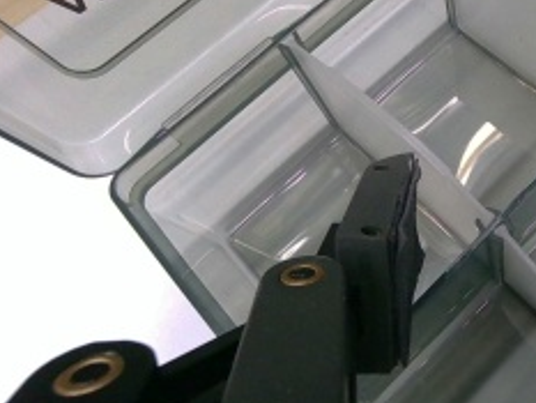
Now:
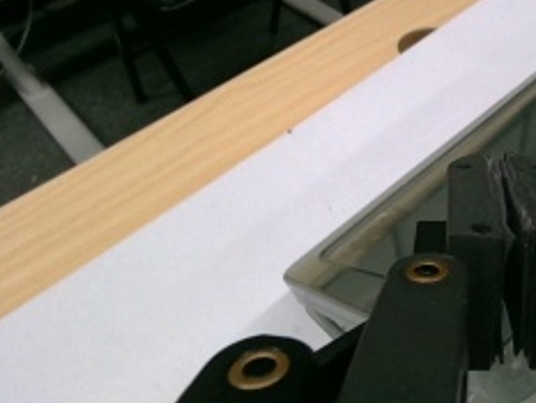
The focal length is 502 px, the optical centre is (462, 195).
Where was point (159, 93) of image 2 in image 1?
out of view
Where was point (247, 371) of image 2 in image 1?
on the gripper
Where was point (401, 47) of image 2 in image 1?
out of view
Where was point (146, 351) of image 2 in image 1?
out of view
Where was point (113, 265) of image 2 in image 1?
out of view
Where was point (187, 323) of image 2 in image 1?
[23, 205]
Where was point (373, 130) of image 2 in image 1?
out of view
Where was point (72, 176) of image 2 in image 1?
out of view
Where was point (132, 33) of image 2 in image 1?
out of view
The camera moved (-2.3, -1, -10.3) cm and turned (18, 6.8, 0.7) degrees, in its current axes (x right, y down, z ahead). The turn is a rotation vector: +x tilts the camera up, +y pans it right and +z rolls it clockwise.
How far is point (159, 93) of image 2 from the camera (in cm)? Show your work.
In image 1: out of view, so can't triangulate
Depth ≈ 130.5 cm
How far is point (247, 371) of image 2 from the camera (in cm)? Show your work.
In image 1: it moves with the camera, so can't triangulate
Depth ≈ 5.8 cm
